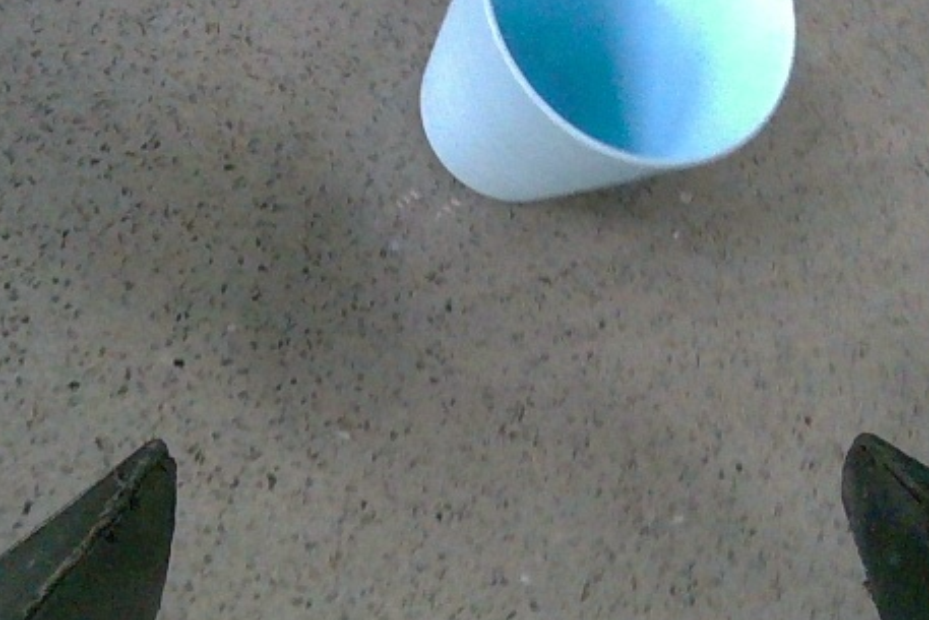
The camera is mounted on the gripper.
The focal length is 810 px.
With respect to the gripper tips, the lateral displacement of the cup @ (x=667, y=84) is 51 mm to the right.
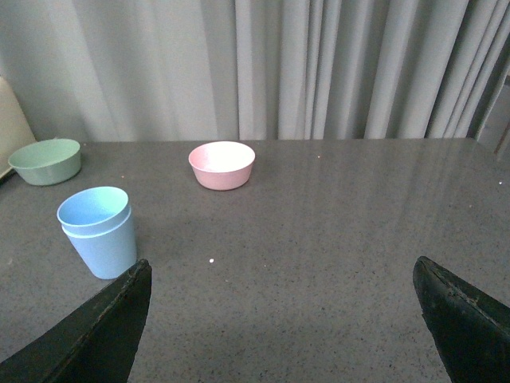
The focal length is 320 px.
With respect to the gripper tips, the lateral displacement of the cup is 181 mm to the left.
